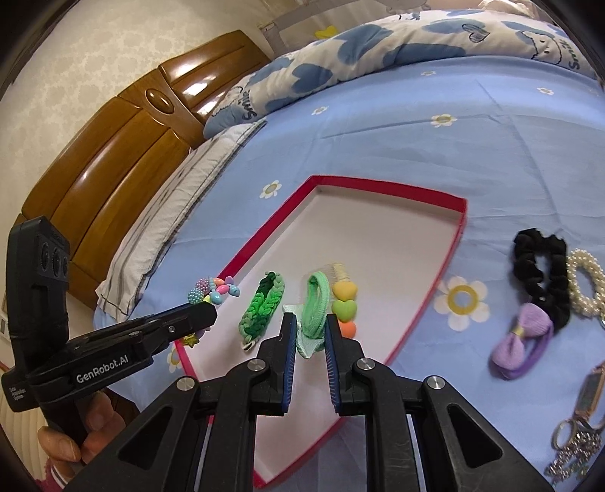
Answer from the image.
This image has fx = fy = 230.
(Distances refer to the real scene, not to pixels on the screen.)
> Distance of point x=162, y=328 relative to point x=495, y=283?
roughly 9.5 inches
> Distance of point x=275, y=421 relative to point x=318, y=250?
roughly 7.0 inches
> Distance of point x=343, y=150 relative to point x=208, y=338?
roughly 13.6 inches
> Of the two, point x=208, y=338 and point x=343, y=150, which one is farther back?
point x=343, y=150
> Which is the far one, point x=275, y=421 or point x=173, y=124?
point x=173, y=124
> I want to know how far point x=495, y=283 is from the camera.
roughly 5.5 inches
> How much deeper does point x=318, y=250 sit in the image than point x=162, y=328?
roughly 5.4 inches
